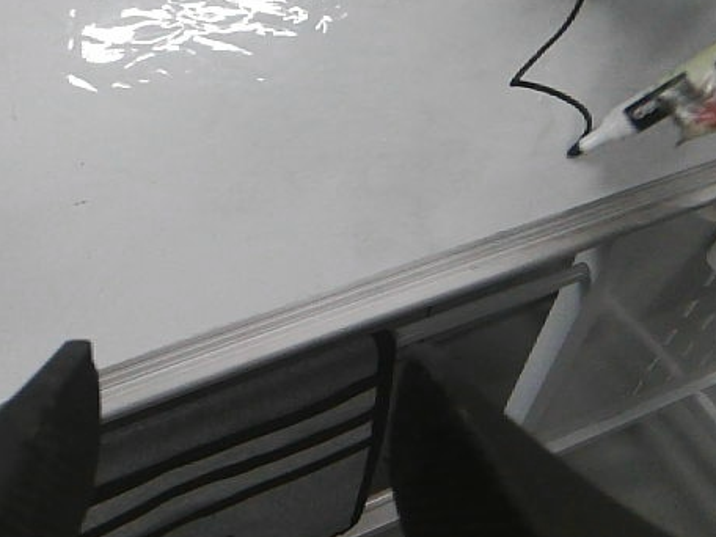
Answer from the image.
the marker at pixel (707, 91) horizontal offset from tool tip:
Right 18 cm
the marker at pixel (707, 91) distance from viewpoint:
30 cm
